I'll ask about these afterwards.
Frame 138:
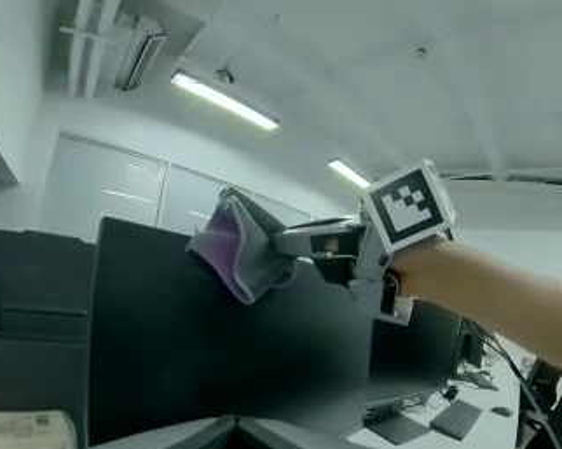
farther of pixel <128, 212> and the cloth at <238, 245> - Pixel <128, 212>
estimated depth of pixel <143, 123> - 2.71 meters
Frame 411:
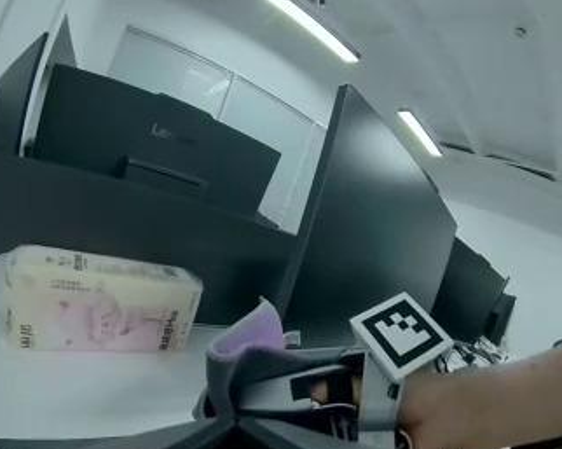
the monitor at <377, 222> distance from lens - 0.37 meters
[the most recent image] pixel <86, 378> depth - 0.24 meters
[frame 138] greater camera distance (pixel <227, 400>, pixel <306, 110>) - Pixel <306, 110>
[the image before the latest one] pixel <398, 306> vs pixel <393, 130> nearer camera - Pixel <398, 306>
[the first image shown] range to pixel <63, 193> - 2.07 meters
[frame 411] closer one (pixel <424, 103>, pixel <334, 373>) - Pixel <334, 373>
